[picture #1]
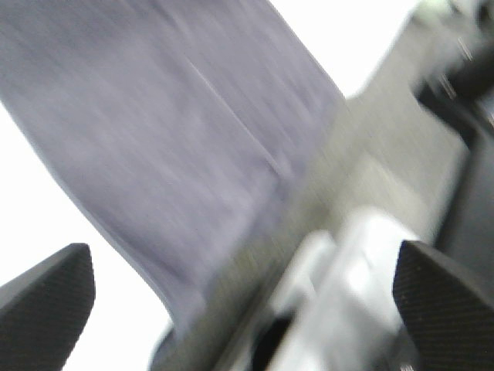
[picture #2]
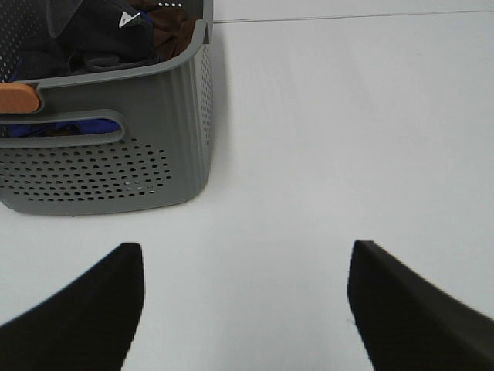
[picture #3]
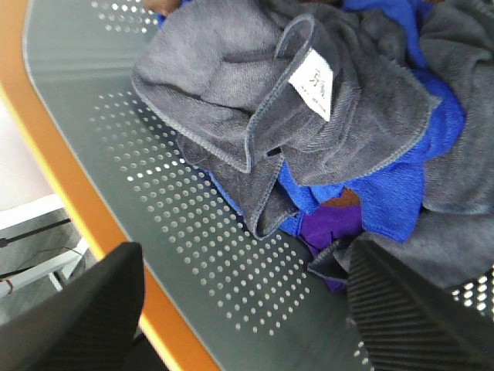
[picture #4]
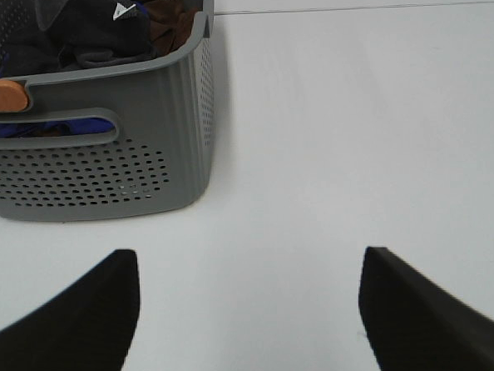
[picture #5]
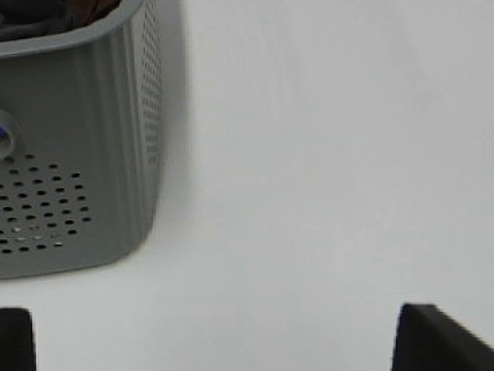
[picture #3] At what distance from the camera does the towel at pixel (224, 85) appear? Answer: 266 millimeters
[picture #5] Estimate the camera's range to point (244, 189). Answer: 491 millimeters
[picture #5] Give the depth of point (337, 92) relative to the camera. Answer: 566 millimeters
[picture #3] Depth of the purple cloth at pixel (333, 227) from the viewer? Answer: 345 millimeters
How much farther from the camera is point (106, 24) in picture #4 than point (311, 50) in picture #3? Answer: 214 millimeters
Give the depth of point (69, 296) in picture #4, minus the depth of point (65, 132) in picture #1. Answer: -263 millimeters
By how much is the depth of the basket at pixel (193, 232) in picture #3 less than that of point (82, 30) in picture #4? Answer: 103 millimeters
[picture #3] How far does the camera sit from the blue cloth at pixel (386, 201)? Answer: 273 millimeters
